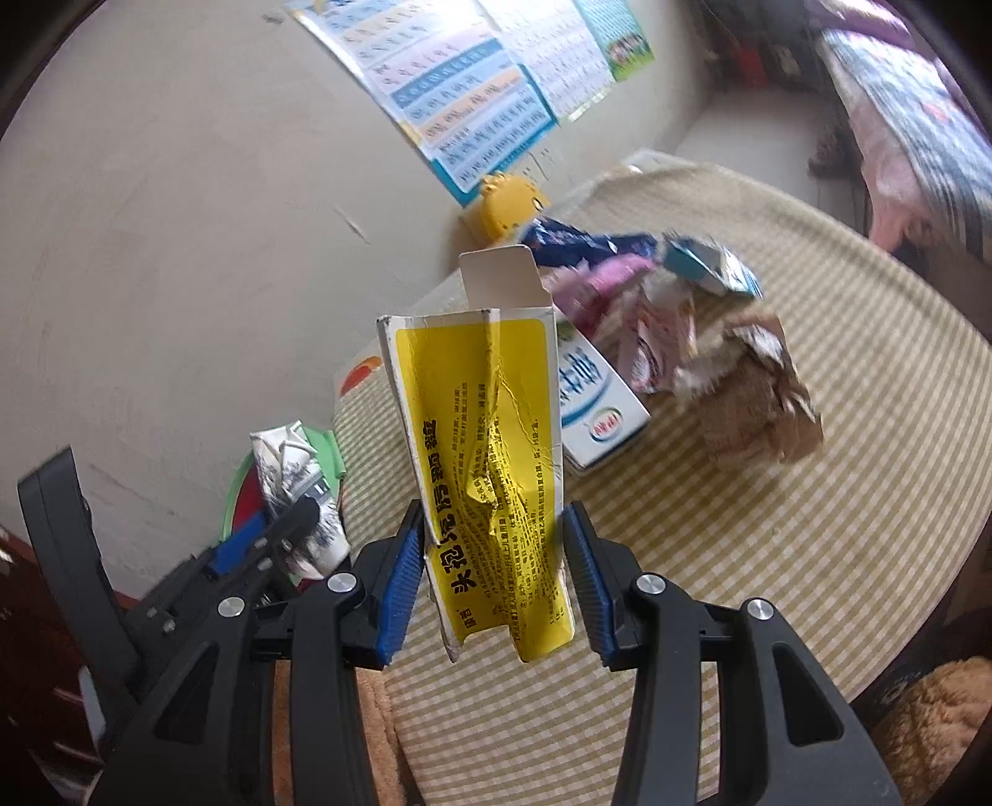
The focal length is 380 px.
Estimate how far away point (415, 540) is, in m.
0.098
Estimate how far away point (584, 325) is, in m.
0.232
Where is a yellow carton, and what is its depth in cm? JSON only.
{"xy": [489, 470], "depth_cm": 9.7}
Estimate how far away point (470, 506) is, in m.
0.099
